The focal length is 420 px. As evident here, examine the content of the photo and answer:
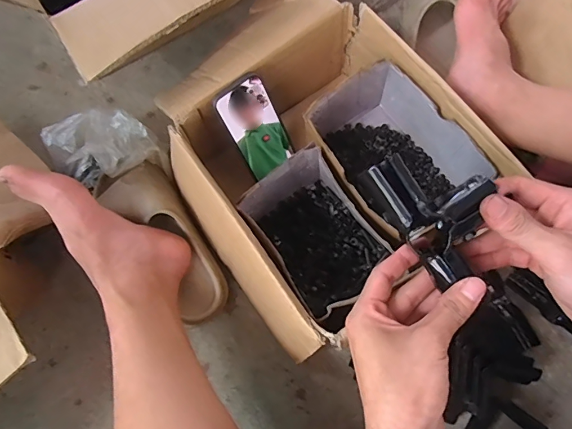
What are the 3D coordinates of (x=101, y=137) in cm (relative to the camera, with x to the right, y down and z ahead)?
(-24.1, -10.0, 54.4)

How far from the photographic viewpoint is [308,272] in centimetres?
52.8

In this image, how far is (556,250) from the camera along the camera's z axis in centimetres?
27.3

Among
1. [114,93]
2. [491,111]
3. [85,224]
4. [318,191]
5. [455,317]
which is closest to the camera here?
[455,317]

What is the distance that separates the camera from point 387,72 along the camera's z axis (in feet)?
1.801

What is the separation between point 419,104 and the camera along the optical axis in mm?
534

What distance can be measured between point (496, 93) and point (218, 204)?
1.193ft

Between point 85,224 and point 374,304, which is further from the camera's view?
point 85,224

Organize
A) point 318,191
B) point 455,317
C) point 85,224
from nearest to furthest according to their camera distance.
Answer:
point 455,317 < point 85,224 < point 318,191

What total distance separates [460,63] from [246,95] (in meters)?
0.280

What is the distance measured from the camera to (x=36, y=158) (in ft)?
1.888

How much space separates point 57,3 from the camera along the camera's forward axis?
2.145 feet

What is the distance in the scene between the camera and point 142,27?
50.7cm

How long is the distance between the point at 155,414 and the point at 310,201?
31.9 centimetres

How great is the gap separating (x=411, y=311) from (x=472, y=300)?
0.052 metres

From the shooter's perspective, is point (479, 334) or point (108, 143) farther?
point (108, 143)

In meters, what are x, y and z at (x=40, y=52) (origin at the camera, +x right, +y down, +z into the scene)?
(-0.413, -0.273, 0.700)

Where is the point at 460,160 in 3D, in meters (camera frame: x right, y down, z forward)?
(0.222, -0.069, 0.530)

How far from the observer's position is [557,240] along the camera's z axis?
10.77 inches

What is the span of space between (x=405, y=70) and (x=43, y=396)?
0.623 m

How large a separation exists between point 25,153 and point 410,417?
1.886ft

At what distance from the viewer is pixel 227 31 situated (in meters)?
0.681

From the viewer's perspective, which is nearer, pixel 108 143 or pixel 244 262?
pixel 244 262
